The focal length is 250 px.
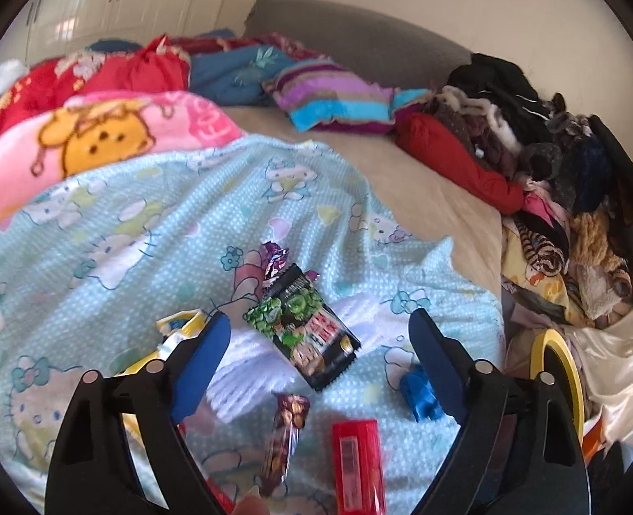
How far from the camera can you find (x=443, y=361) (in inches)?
2.95

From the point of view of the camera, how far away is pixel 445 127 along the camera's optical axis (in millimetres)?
626

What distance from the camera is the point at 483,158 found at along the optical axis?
0.726 metres

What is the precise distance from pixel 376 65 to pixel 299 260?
4.651 feet

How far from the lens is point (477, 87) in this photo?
0.674 m

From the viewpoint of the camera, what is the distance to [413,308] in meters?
0.262

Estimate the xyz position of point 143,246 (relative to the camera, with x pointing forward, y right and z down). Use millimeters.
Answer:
(197, -162, -9)

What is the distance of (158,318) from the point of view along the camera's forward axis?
16.7 centimetres

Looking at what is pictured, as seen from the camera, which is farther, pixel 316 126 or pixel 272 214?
pixel 316 126

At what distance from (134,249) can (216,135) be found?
0.257 m

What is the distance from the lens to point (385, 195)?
0.445 meters

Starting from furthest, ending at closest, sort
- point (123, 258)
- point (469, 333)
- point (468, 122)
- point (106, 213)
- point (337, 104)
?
point (468, 122) → point (337, 104) → point (469, 333) → point (106, 213) → point (123, 258)

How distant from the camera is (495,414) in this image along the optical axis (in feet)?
0.152

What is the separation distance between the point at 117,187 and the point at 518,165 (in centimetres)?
111.5

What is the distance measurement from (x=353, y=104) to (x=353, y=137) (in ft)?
0.317

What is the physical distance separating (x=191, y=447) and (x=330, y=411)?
0.106 metres

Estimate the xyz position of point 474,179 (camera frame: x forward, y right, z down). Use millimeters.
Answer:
(642, 487, -236)

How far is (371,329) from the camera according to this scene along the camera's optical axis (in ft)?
0.653

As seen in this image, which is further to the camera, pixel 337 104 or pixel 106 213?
pixel 337 104

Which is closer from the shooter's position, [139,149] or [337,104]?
[139,149]

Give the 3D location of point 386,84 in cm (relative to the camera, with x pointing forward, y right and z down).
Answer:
(112.4, 39.1, -95.3)

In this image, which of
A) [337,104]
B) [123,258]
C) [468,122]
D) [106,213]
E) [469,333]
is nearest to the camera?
[123,258]

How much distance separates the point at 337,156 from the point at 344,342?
0.426m
